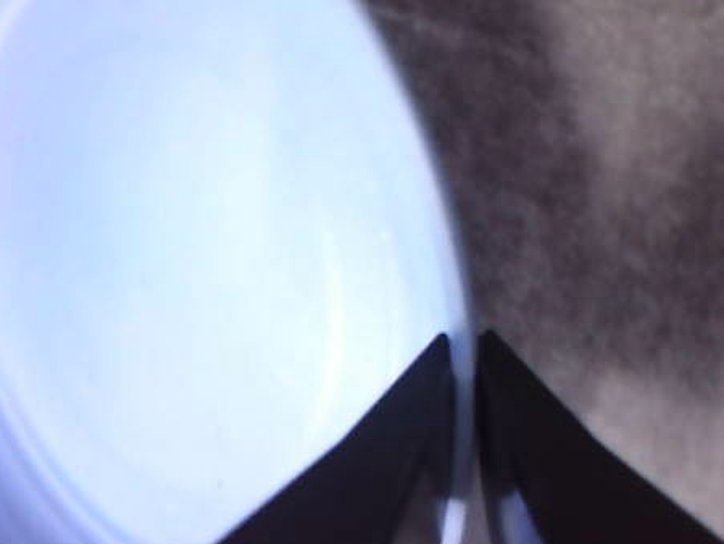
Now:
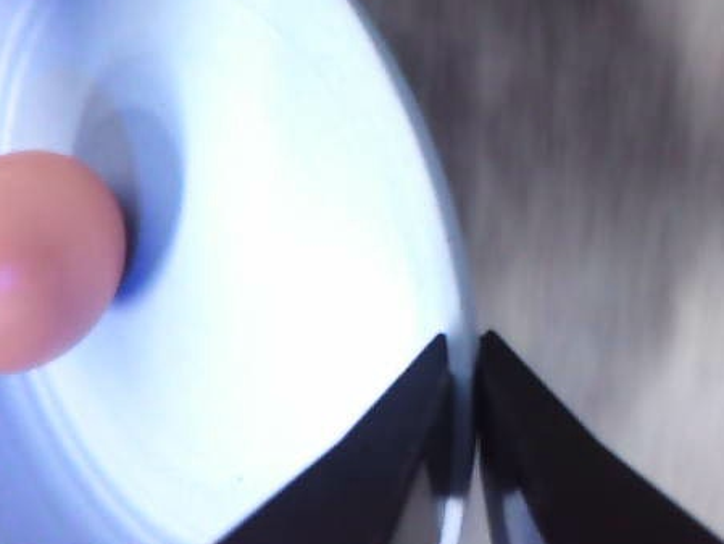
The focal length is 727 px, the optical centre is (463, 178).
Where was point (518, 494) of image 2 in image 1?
on the gripper
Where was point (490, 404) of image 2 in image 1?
on the gripper
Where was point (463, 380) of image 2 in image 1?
on the gripper
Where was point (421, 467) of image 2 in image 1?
on the gripper
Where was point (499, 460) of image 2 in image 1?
on the gripper
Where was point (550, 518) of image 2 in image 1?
on the gripper
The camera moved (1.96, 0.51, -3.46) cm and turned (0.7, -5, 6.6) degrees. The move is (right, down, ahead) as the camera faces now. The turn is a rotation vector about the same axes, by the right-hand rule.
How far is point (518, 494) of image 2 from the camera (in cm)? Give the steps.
Match in image 1: it moves with the camera, so can't triangulate
Estimated depth ≈ 7.9 cm
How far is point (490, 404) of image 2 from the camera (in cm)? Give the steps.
Match in image 1: it moves with the camera, so can't triangulate
Estimated depth ≈ 9.7 cm
